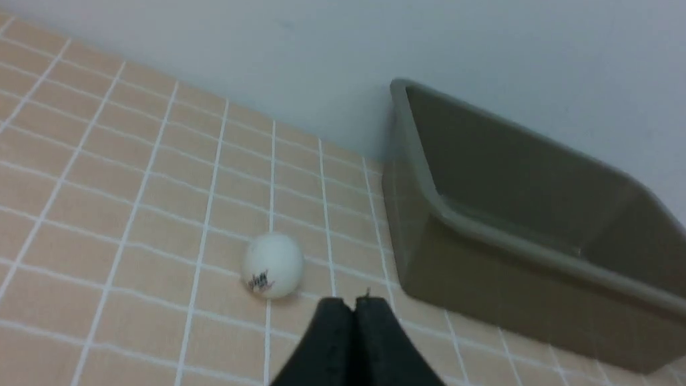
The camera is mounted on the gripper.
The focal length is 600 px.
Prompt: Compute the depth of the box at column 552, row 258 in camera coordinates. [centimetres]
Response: 40.1 centimetres.

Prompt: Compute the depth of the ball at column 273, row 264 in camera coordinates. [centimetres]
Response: 36.8 centimetres.

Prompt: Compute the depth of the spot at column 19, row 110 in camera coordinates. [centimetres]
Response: 42.9 centimetres.

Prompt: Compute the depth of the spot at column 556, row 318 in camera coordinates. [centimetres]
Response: 46.2 centimetres.

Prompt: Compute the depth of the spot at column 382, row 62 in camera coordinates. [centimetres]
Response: 57.4 centimetres.

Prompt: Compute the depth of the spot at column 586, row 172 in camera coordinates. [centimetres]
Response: 61.8 centimetres.

